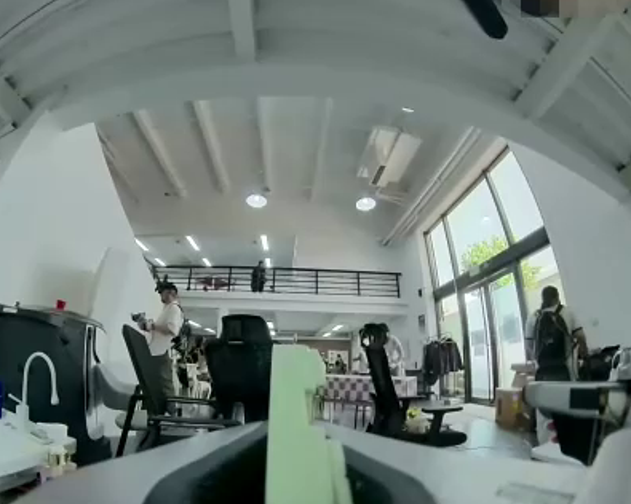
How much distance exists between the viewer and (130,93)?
1.115 meters

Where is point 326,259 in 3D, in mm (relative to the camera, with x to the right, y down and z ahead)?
(329, 203, 7056)

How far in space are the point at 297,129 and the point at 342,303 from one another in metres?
4.442

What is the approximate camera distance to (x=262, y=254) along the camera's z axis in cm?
700.4

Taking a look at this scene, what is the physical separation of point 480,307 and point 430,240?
240.4 centimetres

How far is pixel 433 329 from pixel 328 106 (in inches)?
213.57

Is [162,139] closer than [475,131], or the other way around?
[475,131]

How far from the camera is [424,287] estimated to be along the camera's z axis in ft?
19.238

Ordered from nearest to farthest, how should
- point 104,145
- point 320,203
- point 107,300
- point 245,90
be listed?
point 245,90, point 107,300, point 104,145, point 320,203

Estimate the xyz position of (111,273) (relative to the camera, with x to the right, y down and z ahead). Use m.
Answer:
(-1.998, 0.134, 1.864)

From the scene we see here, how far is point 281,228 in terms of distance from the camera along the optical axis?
7.147 m

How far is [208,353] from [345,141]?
221.43 inches

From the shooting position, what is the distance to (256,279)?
6574 millimetres

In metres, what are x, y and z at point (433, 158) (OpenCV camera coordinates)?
(2.727, -2.195, 5.424)

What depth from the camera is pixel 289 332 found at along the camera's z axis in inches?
271.67

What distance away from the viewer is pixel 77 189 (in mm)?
2007

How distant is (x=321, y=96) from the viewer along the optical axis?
1.360 meters

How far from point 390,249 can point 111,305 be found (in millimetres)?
7052

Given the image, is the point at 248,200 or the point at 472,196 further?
the point at 248,200

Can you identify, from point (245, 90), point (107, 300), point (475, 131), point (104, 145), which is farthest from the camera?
point (104, 145)

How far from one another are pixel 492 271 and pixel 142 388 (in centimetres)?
522.8

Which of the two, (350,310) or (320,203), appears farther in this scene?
(320,203)

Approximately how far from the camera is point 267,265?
272.18 inches
